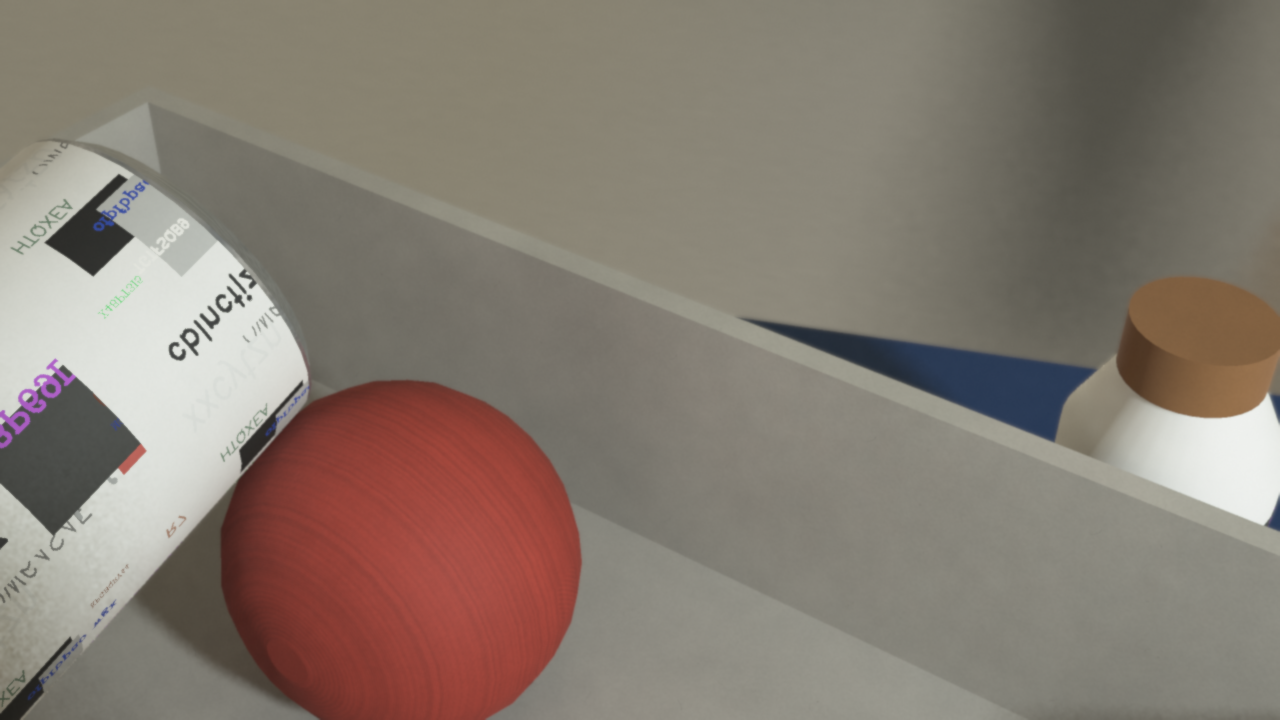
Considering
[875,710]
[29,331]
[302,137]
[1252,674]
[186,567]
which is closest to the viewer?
[29,331]

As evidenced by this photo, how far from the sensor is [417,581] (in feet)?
1.025

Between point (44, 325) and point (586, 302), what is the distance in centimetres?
13.2

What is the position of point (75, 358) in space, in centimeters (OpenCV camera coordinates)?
(-9.7, 0.0, 28.2)

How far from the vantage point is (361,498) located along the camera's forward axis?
0.315m

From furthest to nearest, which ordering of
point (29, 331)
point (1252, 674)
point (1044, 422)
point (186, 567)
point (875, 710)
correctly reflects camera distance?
point (1044, 422)
point (186, 567)
point (875, 710)
point (1252, 674)
point (29, 331)

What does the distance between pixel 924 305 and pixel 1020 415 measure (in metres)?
1.162

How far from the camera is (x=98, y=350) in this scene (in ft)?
0.934

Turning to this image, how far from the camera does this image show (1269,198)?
1.772m

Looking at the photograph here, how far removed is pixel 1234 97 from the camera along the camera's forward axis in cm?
195.1

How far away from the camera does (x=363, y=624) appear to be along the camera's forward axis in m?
0.313

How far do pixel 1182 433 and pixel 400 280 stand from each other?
0.633ft

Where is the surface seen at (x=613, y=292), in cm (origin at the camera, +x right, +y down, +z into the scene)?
(-0.6, -1.5, 37.2)

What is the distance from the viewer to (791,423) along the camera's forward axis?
361 mm

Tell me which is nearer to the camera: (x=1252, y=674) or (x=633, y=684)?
(x=1252, y=674)

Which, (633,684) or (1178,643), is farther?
(633,684)

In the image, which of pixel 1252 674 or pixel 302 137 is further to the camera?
pixel 302 137

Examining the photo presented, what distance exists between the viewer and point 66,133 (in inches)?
16.59

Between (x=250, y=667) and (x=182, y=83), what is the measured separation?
1669 millimetres

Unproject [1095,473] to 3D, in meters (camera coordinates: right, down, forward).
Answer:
(0.090, 0.022, 0.324)

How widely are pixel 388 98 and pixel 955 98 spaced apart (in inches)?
26.21

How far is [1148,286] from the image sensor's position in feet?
1.093

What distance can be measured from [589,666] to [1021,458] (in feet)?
0.368
